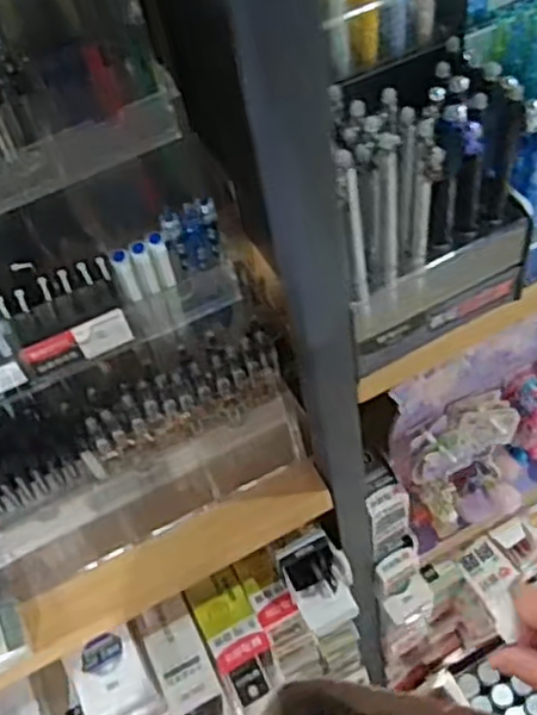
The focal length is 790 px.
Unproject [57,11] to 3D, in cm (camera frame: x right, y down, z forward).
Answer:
(-11.7, -19.5, 45.3)

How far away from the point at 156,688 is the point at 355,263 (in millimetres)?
421

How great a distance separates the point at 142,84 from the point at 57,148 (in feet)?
0.196

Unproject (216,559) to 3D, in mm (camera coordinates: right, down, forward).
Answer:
(-39, 159, 633)

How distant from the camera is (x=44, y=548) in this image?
0.609 metres

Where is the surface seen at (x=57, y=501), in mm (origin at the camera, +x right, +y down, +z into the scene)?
(-137, 95, 542)

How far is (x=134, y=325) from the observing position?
519 mm

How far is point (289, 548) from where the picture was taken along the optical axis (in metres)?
0.675

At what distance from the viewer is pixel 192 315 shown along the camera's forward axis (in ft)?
1.814

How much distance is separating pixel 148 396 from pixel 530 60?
313 mm

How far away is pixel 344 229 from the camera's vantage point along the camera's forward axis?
444 mm

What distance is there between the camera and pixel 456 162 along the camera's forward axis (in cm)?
44.1

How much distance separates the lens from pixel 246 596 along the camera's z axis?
2.320 feet

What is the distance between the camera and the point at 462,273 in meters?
0.516

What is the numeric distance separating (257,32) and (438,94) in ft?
0.524

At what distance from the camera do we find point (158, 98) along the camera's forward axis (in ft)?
1.497

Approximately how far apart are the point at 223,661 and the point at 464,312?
36.5 centimetres
